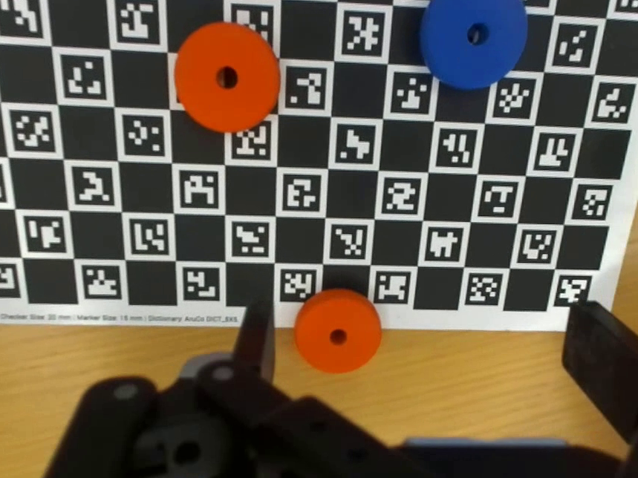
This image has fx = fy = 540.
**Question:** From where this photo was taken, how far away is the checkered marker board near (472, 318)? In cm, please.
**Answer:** Its depth is about 23.9 cm.

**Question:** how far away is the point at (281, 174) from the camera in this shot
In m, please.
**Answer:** Close to 0.213 m.

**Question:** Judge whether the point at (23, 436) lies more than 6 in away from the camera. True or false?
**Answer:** true

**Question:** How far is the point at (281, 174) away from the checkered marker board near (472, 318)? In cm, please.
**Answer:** About 10.5 cm, straight-line.

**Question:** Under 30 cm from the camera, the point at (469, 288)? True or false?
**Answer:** true

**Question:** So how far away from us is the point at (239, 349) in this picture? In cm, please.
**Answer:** It's roughly 12.5 cm from the lens.

